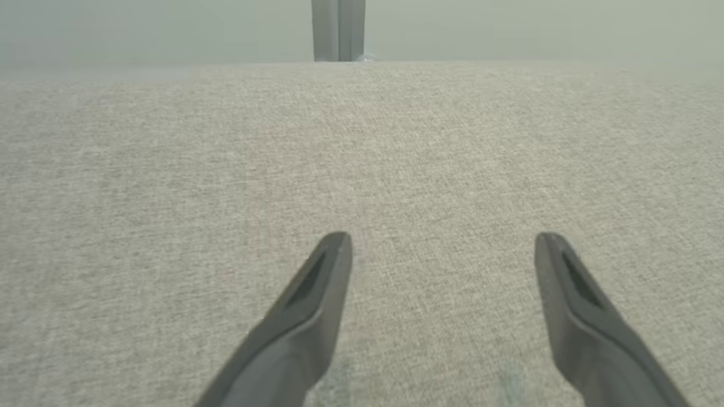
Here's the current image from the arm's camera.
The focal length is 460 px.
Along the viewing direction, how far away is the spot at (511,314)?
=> approx. 14.1 centimetres
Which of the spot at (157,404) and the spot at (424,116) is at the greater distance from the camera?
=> the spot at (424,116)
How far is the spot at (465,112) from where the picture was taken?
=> approx. 25.5 centimetres
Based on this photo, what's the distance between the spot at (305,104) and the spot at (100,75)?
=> approx. 13.0 centimetres
